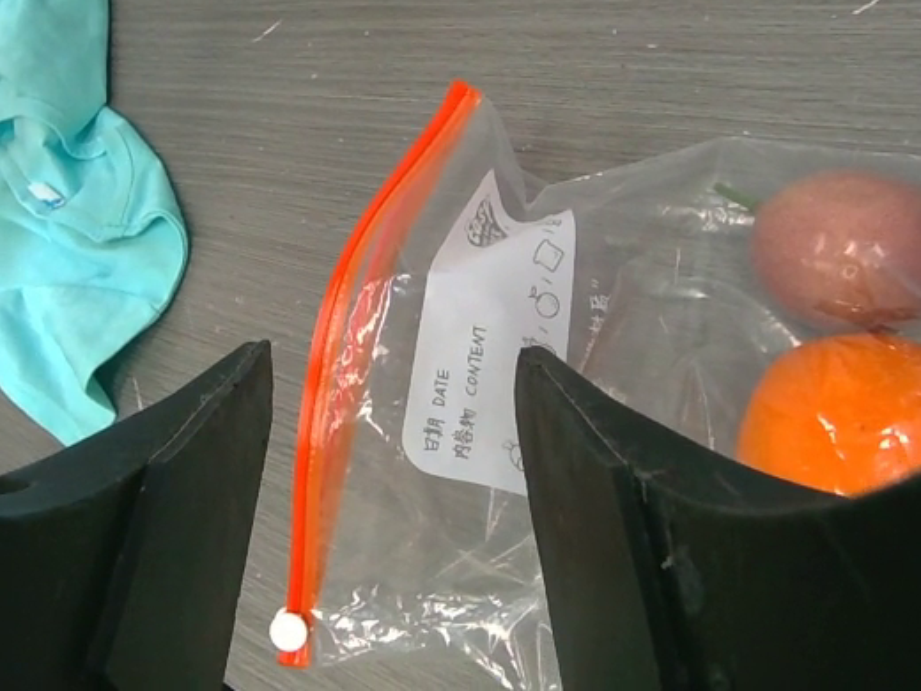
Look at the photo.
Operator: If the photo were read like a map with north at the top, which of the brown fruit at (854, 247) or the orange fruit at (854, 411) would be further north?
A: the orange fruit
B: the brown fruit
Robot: B
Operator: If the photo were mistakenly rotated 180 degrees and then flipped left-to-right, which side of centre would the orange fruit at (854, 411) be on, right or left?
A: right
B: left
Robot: A
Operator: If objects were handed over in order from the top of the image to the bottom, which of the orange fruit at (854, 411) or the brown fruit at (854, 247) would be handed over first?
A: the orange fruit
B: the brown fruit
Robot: B
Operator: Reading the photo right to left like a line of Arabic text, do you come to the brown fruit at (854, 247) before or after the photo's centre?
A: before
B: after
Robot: A
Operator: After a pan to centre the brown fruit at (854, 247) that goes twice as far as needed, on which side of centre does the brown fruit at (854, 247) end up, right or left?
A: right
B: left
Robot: B
